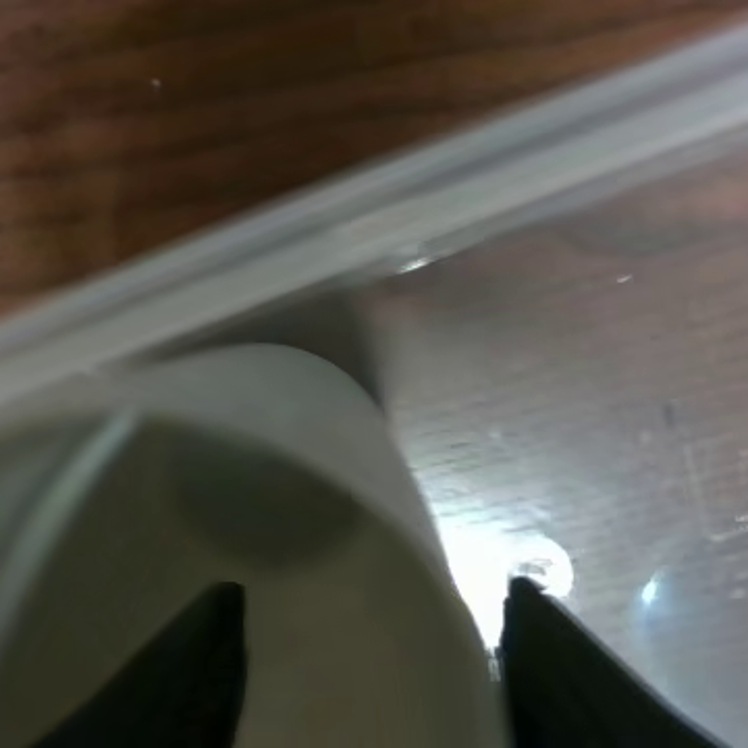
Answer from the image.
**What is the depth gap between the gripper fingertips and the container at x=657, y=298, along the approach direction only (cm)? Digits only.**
7.0

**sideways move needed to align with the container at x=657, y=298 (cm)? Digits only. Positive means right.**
6.7

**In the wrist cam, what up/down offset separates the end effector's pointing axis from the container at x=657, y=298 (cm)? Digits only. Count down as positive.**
-2.2

